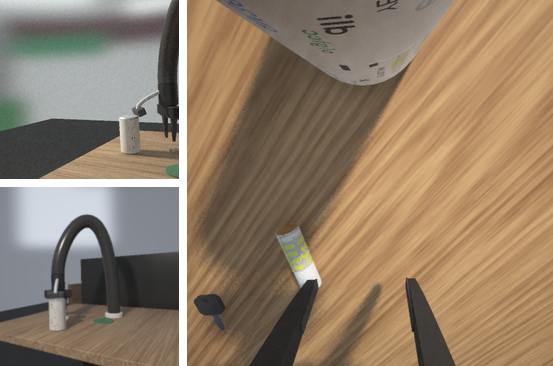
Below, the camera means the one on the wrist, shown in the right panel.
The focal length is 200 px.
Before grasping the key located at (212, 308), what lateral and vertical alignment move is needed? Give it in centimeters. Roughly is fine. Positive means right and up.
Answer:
(-12, -5)
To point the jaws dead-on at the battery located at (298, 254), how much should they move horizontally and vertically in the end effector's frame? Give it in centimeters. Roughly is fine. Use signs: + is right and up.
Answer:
(-4, +1)
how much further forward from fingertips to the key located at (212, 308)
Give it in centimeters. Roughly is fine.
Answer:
3
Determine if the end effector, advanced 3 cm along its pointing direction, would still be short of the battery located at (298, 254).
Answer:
no
